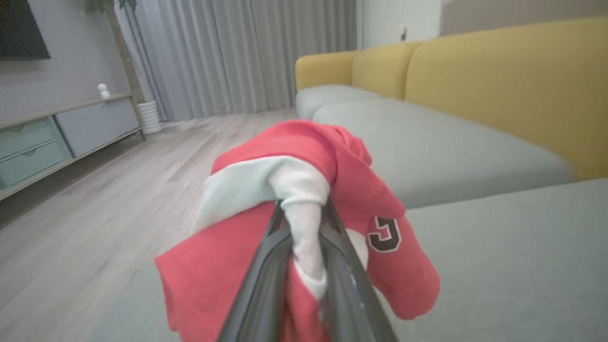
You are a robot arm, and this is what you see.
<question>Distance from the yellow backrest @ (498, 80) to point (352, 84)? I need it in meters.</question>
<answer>1.82 m.</answer>
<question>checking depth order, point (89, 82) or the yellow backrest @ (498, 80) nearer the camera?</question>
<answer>The yellow backrest @ (498, 80).</answer>
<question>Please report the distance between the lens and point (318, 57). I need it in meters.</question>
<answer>2.45 m.</answer>
